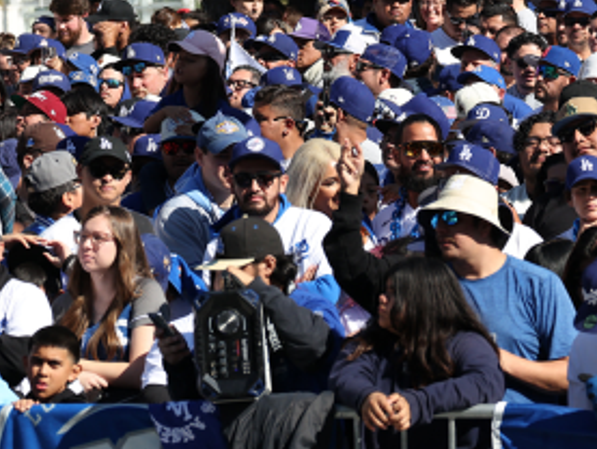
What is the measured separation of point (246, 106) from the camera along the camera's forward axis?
2245cm

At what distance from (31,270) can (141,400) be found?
6.23 feet

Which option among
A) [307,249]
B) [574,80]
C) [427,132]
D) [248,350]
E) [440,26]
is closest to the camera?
[248,350]

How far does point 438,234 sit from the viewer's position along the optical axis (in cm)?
1433

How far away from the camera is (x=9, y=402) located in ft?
46.4

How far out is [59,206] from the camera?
1845 centimetres

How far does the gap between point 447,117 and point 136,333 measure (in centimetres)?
636

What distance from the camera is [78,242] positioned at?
15454 mm

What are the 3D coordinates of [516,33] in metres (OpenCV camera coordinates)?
(1.50, -1.31, 27.85)

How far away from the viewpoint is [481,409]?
1286 centimetres

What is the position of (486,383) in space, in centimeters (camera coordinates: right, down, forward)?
(60, 51, 1293)

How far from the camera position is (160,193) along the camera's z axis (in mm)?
20154

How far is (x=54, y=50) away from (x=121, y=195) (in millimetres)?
10907

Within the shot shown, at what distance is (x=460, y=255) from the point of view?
14.3 metres

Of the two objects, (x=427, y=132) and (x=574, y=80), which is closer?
(x=427, y=132)

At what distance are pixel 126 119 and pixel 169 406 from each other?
10620 millimetres

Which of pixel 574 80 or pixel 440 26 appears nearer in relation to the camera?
pixel 574 80

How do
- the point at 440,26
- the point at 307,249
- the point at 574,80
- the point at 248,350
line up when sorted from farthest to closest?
the point at 440,26 > the point at 574,80 > the point at 307,249 > the point at 248,350

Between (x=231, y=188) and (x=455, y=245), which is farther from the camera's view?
(x=231, y=188)

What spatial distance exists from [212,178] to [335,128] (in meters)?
3.19

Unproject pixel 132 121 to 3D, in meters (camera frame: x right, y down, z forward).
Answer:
(-0.97, -0.60, 23.55)

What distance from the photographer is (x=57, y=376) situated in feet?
47.3

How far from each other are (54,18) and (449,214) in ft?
60.3
